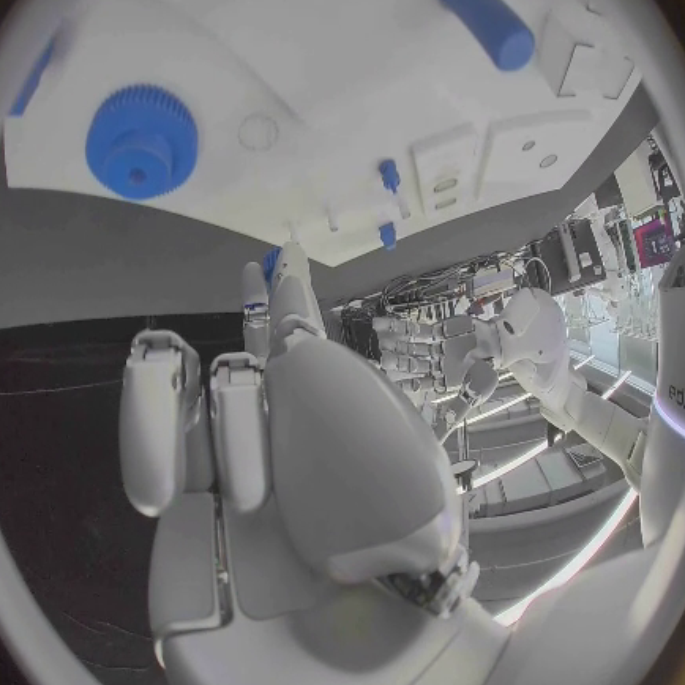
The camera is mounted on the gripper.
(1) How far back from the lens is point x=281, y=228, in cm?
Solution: about 19.8 cm
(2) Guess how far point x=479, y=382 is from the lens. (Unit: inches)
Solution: about 10.0 in
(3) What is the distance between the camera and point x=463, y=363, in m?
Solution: about 0.297 m
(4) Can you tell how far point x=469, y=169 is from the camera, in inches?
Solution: about 5.8 in
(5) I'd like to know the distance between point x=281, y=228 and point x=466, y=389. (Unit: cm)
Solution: about 27.5 cm
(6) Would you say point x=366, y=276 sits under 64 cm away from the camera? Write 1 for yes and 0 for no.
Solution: 1
